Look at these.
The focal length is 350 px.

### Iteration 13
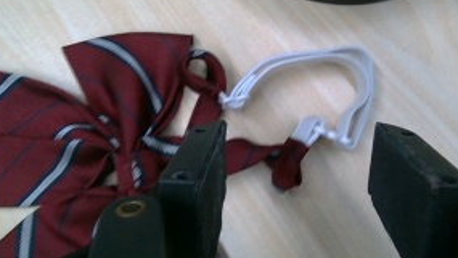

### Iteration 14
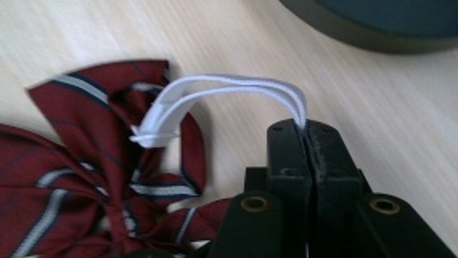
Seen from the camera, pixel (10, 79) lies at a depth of 16.5 centimeters.
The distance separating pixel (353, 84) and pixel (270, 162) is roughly 8.0 centimeters.
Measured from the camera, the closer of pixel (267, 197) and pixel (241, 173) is pixel (267, 197).
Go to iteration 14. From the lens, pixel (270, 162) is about 8.2 centimeters away.
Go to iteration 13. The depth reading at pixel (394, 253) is 14.4 centimeters.
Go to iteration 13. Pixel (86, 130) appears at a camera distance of 16.2 centimeters.
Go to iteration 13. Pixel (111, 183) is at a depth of 16.2 centimeters.
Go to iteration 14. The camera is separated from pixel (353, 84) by 14.4 centimeters.
